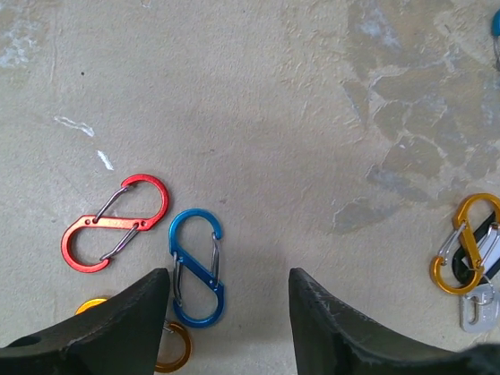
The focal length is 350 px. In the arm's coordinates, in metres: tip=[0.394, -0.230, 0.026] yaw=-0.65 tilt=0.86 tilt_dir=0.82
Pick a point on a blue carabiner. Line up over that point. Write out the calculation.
Blue carabiner: at (210, 277)
Where the gripper would land: (226, 273)
Error right in the picture ≈ -0.008 m
Error up in the picture ≈ -0.001 m
Picture right, in the arm's axes = (cos(yaw), sin(yaw)) = (cos(-0.65), sin(-0.65)) = (0.796, -0.605)
Picture up, in the arm's axes = (-sin(yaw), cos(yaw)) = (0.605, 0.796)
Move = error right × picture right + error up × picture up = -0.008 × (0.796, -0.605) + (-0.001) × (0.605, 0.796) = (-0.007, 0.004) m
New position = tip + move = (0.394, -0.230) + (-0.007, 0.004) = (0.387, -0.226) m
Distance to move = √((-0.007)² + 0.004²) = 0.008 m
Lined up to begin with (within 0.02 m)? 0.008 < 0.02, so yes
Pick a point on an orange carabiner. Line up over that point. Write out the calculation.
Orange carabiner: at (88, 221)
Where the gripper would land: (226, 273)
Error right in the picture ≈ -0.059 m
Error up in the picture ≈ 0.023 m
Picture right, in the arm's axes = (cos(yaw), sin(yaw)) = (cos(-0.65), sin(-0.65)) = (0.796, -0.605)
Picture up, in the arm's axes = (-sin(yaw), cos(yaw)) = (0.605, 0.796)
Move = error right × picture right + error up × picture up = -0.059 × (0.796, -0.605) + 0.023 × (0.605, 0.796) = (-0.033, 0.054) m
New position = tip + move = (0.394, -0.230) + (-0.033, 0.054) = (0.361, -0.176) m
Distance to move = √((-0.033)² + 0.054²) = 0.063 m
Lined up to begin with (within 0.02 m)? 0.063 ≥ 0.02, so no
